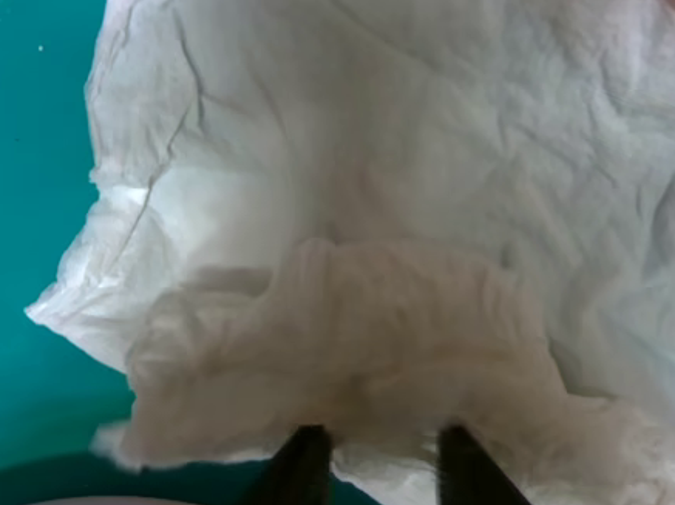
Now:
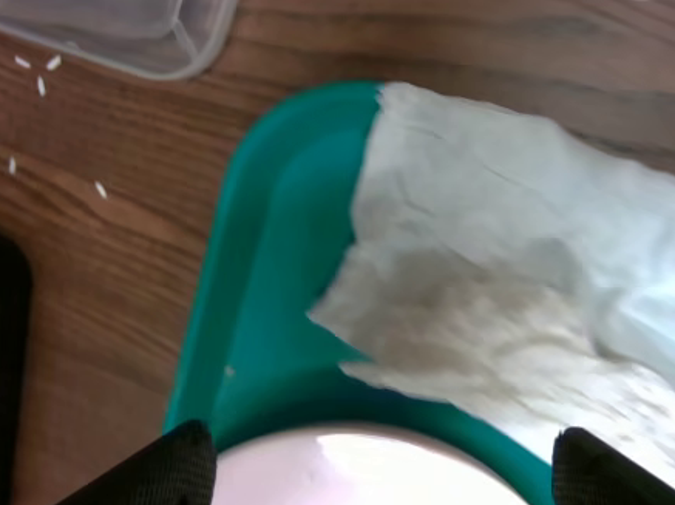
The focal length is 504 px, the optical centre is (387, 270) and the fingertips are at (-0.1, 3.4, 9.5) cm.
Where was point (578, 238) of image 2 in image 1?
[534, 167]
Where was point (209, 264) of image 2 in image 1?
out of view
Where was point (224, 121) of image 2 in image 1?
out of view
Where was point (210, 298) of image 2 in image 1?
out of view
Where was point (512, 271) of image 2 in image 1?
[410, 225]
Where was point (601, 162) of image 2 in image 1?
out of view
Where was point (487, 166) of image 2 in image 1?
[351, 10]
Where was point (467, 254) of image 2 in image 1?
[325, 193]
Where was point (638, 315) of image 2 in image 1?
[630, 322]
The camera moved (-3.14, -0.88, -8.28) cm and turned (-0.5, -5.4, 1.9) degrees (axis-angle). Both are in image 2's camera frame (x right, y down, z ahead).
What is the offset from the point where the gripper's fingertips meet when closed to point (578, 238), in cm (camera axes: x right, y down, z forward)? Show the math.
In image 1: (534, 167)
Lens distortion: small
Corrected for the turn = (534, 167) rotated by (0.5, 5.4, -1.9) degrees = (584, 153)
Parallax in y = 153 − 238 = -85 px
Pixels from centre = 153 − 270 = -117 px
Depth = (focal length × move down − pixels from centre × move ahead) / parallax = (504 × (-0.88) − (-117) × (-8.28)) / (-85) = (-443.52 − 968.76) / (-85) = -1412.28 / (-85) = 16.6 cm
Right of the camera = (x − centre x) × depth / focal length = (578 − 387) × 16.6 / 504 = 6.3 cm
Down from the camera = (y − centre y) × depth / focal length = (238 − 270) × 16.6 / 504 = -1.1 cm
Offset = (right, down, depth) − fingertips = (6.3, -1.1, 16.6) − (-0.1, 3.4, 9.5) = (6.4, -4.5, 7.1) cm
Would closing now pinch that exact spot? no
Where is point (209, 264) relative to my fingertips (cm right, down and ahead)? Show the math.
In image 1: out of view, so can't triangulate
Estimated depth ≈ 18.0 cm
Right of the camera = (x − centre x) × depth / focal length = (209 − 387) × 18.0 / 504 = -6.4 cm
Down from the camera = (y − centre y) × depth / focal length = (264 − 270) × 18.0 / 504 = -0.2 cm
Offset = (right, down, depth) − fingertips = (-6.4, -0.2, 18.0) − (-0.1, 3.4, 9.5) = (-6.3, -3.6, 8.5) cm
Would closing now pinch that exact spot? no
